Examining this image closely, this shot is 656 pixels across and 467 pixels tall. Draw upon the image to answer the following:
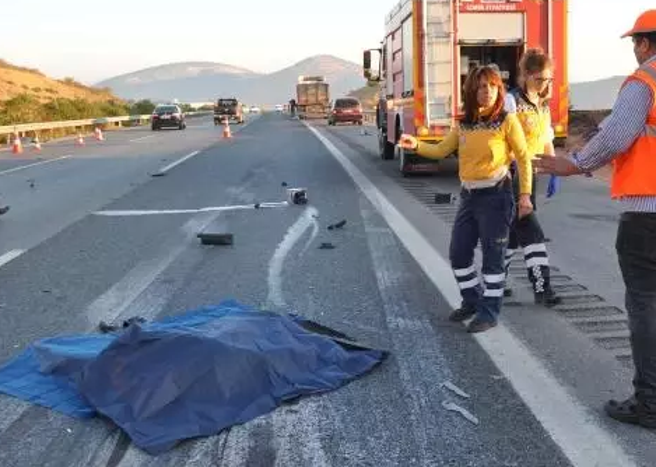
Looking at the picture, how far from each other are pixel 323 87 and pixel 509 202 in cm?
5735

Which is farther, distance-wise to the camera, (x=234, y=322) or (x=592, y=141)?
(x=234, y=322)

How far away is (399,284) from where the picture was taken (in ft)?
21.0

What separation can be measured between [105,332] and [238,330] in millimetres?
1235

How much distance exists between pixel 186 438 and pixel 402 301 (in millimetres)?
2603

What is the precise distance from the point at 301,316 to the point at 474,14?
9248mm

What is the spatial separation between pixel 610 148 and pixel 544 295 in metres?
2.35

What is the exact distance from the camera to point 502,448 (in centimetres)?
343

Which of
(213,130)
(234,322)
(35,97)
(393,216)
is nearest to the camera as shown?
(234,322)

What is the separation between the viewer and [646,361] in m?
3.66

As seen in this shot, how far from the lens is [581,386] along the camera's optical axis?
4.11 metres

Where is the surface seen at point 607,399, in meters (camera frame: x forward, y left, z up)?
(3.95, -1.39, -0.82)

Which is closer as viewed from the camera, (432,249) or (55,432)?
(55,432)

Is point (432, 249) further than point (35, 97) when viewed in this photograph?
No

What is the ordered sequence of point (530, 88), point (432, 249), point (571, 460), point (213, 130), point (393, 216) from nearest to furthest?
point (571, 460) < point (530, 88) < point (432, 249) < point (393, 216) < point (213, 130)

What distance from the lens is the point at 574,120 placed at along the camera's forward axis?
2113cm

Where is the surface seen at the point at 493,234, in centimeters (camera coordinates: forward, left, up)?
(516, -107, 0)

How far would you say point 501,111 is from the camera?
5.20 meters

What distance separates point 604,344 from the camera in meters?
4.78

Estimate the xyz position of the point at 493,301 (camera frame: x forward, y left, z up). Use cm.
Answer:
(517, -107, -44)

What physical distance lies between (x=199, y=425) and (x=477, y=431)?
126 cm

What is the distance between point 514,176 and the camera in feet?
18.8

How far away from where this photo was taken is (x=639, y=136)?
3533mm
